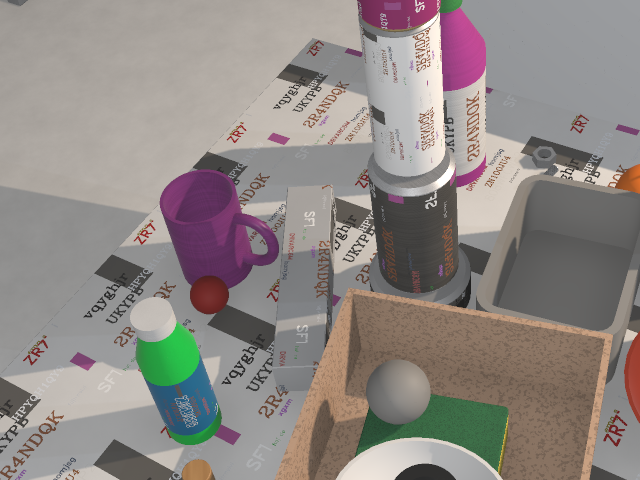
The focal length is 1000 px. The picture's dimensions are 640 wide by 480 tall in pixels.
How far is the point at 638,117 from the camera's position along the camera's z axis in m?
1.207

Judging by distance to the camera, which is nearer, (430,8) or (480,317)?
(430,8)

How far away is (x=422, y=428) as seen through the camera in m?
0.723

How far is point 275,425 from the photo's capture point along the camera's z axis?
0.789 metres

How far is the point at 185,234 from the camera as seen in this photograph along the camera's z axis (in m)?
0.836

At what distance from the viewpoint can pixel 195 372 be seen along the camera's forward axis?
0.732 m

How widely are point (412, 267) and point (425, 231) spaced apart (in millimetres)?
42

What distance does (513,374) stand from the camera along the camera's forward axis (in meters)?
0.785

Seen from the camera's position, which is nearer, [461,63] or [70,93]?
[461,63]

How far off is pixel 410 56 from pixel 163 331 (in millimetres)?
252

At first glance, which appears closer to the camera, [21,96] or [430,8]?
[430,8]

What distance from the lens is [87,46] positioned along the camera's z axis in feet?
7.392

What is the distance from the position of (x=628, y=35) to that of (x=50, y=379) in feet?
2.412

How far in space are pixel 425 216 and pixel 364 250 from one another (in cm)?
16.4

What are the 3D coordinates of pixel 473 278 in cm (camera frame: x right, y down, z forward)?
(13.3, 3.3, 86.3)

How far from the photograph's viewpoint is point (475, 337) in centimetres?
76.4

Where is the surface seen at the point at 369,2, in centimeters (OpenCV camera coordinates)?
(3.1, -14.7, 61.8)
